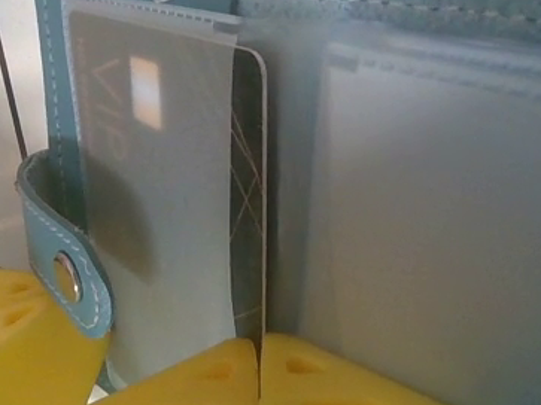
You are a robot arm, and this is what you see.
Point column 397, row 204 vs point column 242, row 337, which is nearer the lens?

point column 397, row 204

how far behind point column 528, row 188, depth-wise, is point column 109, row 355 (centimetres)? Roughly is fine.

7 centimetres

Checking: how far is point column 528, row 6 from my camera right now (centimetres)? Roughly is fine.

6 centimetres

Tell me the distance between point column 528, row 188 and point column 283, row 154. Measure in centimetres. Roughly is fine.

3 centimetres

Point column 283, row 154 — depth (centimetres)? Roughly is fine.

8 centimetres

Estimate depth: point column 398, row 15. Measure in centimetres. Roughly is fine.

7 centimetres

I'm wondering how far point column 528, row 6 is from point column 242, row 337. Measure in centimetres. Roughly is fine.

6 centimetres

